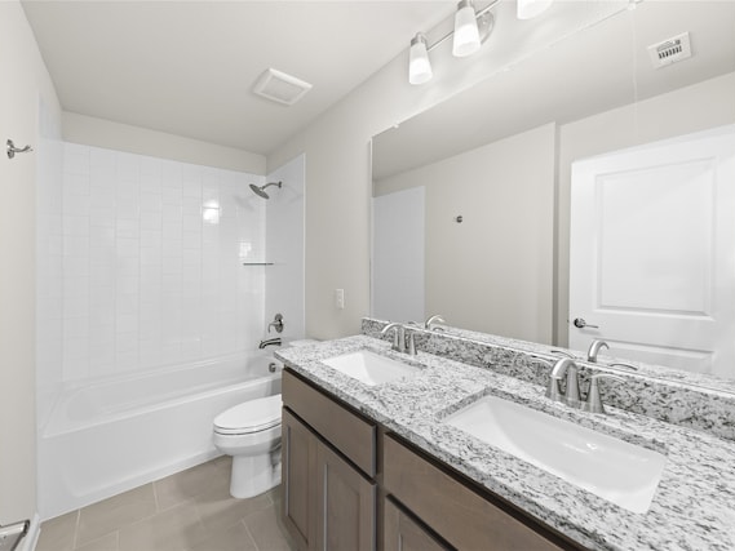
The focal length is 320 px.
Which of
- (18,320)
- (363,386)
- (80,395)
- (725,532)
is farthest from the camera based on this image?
(80,395)

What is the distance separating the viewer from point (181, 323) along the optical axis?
8.81 ft

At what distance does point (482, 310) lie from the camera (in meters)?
1.31

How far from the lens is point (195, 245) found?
2.75 m

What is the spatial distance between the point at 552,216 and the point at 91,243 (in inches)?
116

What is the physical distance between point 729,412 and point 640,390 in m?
0.15

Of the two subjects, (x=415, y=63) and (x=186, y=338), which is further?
(x=186, y=338)

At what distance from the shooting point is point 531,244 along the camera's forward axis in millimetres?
1144

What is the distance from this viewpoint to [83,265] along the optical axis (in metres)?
2.26

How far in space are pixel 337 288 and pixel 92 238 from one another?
6.23 feet

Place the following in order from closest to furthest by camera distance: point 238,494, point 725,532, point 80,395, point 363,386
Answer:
1. point 725,532
2. point 363,386
3. point 238,494
4. point 80,395

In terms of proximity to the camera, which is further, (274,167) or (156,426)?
(274,167)

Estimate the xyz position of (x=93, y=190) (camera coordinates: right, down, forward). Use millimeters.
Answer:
(-2054, -639, 2308)

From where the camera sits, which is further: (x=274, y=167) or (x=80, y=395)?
(x=274, y=167)

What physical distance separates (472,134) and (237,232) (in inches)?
93.3

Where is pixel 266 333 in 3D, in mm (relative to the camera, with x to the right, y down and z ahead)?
(-996, 571, 3083)

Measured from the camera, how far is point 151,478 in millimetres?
1889

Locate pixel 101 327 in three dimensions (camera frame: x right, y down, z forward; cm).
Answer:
(-202, 39, 233)

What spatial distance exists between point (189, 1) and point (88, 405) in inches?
98.2

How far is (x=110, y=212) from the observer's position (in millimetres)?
2373

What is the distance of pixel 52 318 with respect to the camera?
2.04 meters

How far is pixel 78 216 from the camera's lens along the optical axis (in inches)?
88.3

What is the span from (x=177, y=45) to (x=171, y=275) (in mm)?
1730
